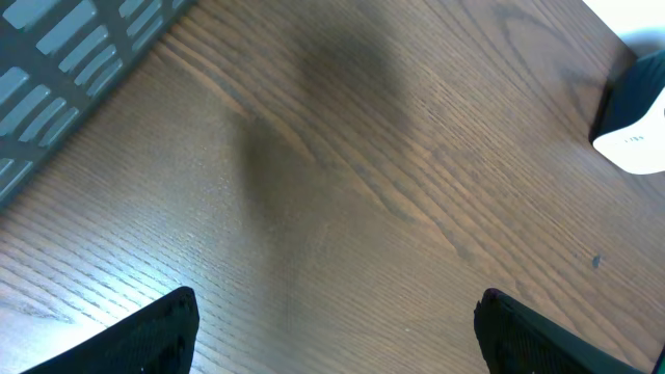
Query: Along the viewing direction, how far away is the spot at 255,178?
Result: about 0.268 metres
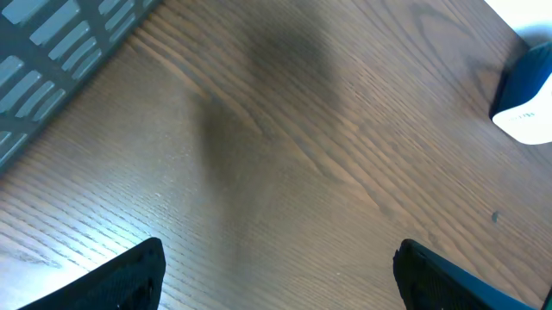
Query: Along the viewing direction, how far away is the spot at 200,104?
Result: about 0.267 metres
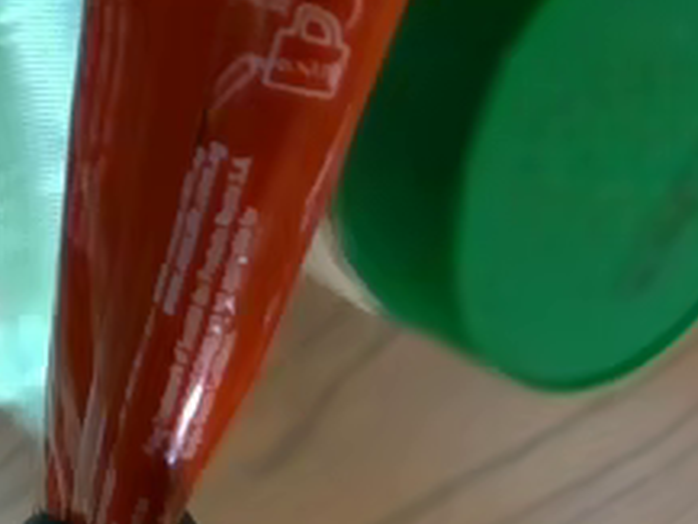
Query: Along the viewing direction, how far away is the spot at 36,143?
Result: about 0.147 metres
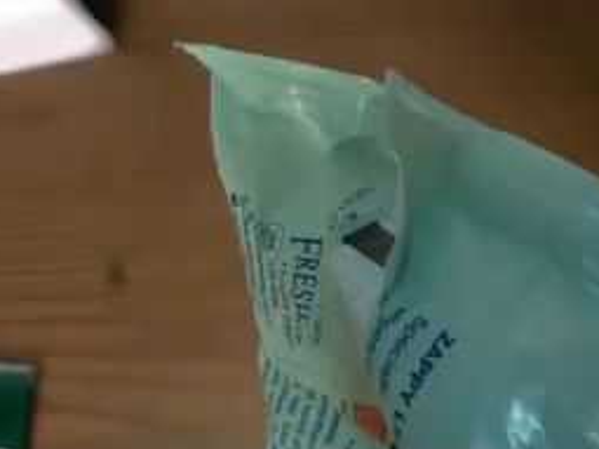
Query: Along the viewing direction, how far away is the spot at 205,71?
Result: about 0.431 metres
